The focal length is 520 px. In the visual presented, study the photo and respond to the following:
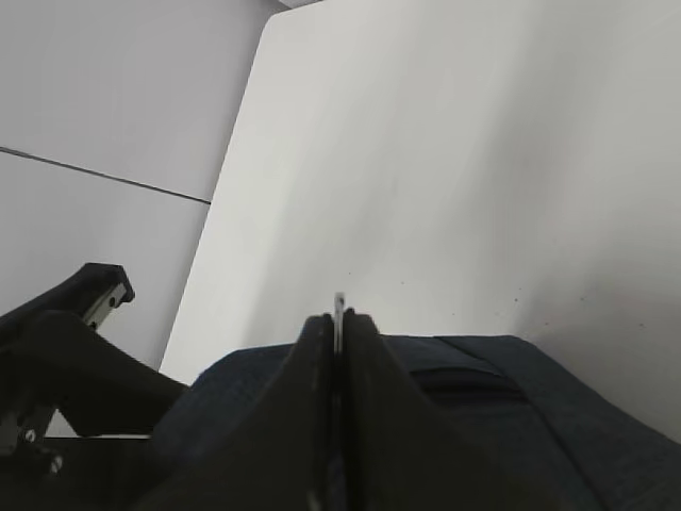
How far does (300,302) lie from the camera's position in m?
0.485

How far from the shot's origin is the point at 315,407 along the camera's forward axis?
0.079 metres

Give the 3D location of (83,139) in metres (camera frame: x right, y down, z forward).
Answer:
(-0.342, -0.126, 0.694)

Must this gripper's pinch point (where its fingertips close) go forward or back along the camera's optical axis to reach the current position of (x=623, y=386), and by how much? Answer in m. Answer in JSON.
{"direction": "forward", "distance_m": 0.108}

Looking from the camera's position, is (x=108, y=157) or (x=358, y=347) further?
(x=108, y=157)

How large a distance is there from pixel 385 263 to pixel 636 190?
0.183 meters

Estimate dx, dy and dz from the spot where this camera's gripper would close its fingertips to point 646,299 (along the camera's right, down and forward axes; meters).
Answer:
(0.133, 0.002, 0.109)

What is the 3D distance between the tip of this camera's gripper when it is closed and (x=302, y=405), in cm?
4.2

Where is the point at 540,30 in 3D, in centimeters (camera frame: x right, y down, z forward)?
(11.9, -12.4, 31.7)

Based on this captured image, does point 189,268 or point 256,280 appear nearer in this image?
point 256,280

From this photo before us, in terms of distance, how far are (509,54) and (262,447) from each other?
32.2 cm

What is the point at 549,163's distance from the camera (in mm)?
289

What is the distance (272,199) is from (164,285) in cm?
31.3

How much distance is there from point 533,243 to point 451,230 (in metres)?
0.064

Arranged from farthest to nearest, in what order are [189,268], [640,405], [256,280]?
[189,268]
[256,280]
[640,405]

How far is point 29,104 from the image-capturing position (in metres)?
0.650

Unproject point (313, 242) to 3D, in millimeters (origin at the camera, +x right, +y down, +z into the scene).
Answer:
(-28, 6, 489)

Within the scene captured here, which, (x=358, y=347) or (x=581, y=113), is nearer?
(x=358, y=347)

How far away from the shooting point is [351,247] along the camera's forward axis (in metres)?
0.432

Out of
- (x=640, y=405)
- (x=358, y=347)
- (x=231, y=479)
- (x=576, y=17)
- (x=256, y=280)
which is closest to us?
(x=231, y=479)

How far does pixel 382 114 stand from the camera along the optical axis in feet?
1.445

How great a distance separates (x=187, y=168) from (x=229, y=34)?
0.203m

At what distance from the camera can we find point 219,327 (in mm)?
636

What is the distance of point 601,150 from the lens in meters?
0.264

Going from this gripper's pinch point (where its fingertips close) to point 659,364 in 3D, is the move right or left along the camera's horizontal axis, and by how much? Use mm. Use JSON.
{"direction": "right", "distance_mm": 133}

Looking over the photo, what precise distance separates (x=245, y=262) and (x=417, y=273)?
0.307 metres

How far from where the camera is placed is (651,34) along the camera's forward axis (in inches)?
10.10
